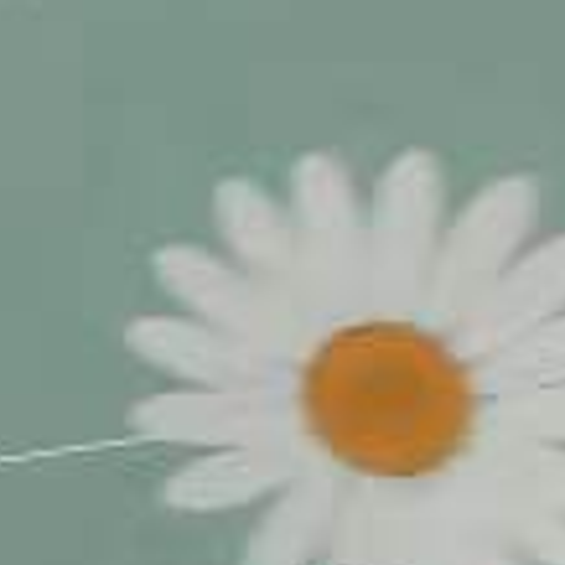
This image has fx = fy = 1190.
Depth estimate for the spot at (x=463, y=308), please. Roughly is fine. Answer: around 11 in
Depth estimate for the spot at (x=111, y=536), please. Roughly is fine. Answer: around 12 in
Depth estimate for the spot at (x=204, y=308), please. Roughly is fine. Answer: around 11 in
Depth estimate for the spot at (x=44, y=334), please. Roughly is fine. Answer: around 11 in
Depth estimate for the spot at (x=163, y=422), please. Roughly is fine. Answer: around 11 in
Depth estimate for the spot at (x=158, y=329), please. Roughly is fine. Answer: around 11 in
